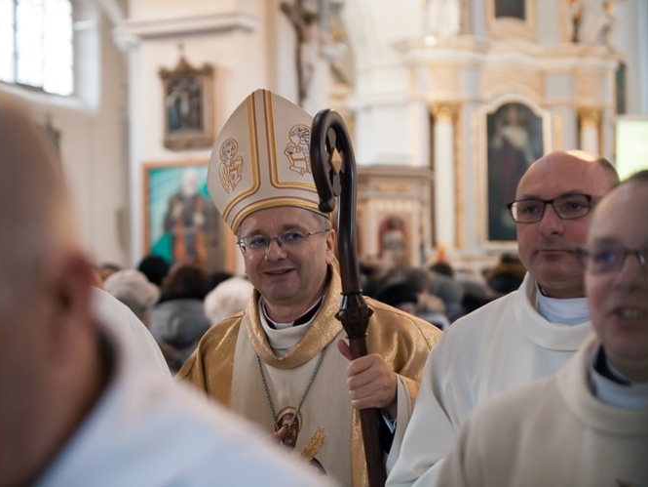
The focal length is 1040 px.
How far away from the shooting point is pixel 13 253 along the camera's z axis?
3.15ft

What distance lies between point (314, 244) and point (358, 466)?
741 millimetres

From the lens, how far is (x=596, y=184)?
268 cm

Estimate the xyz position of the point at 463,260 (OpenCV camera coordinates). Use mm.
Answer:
(3001, 357, 22302)

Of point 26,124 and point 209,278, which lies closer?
point 26,124

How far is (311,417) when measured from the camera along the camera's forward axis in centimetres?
349

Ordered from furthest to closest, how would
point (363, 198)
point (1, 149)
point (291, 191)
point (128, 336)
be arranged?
point (363, 198), point (291, 191), point (128, 336), point (1, 149)

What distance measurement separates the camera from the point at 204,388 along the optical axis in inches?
149

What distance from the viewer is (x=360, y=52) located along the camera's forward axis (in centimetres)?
2377

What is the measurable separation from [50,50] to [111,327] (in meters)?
16.8

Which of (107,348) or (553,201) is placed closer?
(107,348)

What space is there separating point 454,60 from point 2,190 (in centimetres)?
2202

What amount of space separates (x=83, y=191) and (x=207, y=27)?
610 cm

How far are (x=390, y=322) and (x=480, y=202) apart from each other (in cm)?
1959

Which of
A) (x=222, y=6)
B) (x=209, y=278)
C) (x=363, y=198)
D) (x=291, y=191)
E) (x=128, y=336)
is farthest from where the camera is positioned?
(x=363, y=198)

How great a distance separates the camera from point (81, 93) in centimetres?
1764

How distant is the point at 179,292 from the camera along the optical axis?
5.27 metres

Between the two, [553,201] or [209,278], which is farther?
[209,278]

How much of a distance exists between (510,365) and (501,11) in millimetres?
21807

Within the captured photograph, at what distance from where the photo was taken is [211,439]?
1106 mm

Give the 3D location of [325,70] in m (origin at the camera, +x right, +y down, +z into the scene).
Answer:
(0.03, -2.43, 14.64)

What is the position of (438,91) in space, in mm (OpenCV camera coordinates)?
(2485, -3285, 22388)

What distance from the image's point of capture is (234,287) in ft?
16.6
